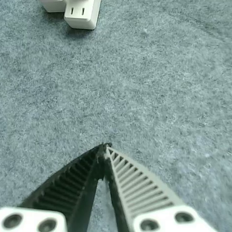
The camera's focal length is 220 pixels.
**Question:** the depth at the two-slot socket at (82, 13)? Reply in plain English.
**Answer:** Looks like 21.4 centimetres.

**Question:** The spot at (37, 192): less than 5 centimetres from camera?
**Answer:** no

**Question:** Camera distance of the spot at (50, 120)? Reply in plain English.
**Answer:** Roughly 21.0 centimetres from the viewpoint.

